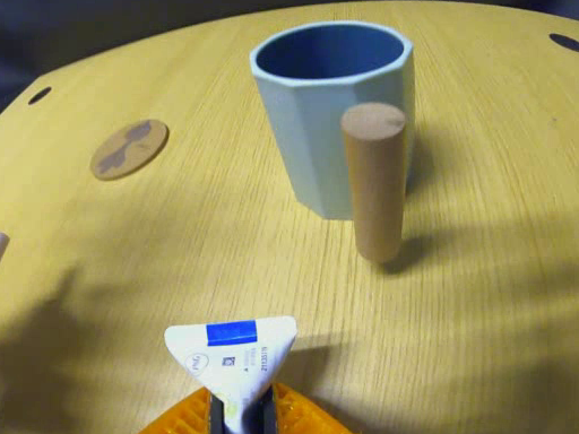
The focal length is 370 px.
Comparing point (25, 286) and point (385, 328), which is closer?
point (385, 328)

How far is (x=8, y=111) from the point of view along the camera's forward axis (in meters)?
0.56

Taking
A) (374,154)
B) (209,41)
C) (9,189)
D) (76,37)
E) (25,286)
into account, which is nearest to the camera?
(374,154)

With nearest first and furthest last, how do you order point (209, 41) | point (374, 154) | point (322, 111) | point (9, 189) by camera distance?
point (374, 154) → point (322, 111) → point (9, 189) → point (209, 41)

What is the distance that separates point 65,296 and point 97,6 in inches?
23.96

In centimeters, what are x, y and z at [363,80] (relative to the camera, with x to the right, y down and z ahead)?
(3.1, -6.2, 13.6)

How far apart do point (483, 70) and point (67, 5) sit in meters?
0.68

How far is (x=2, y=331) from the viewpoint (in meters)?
0.22

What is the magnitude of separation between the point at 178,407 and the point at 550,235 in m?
0.21

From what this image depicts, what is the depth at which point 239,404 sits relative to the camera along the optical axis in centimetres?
11.5

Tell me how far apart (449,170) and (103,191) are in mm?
274

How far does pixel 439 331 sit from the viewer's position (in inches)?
6.32

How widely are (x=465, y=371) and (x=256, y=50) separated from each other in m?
0.21

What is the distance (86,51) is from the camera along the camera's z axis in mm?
594

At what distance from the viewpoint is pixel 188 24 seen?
0.55 meters

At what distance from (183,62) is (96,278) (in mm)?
349

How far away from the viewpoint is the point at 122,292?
0.22 metres

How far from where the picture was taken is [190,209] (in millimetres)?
251

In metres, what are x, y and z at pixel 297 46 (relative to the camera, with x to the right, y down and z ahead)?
(0.008, -0.110, 0.191)

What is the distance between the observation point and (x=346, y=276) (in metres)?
0.19

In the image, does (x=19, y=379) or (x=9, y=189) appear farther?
(x=9, y=189)

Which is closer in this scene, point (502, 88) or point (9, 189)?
point (502, 88)

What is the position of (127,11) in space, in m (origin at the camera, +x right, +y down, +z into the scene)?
(-0.272, -0.430, 0.519)
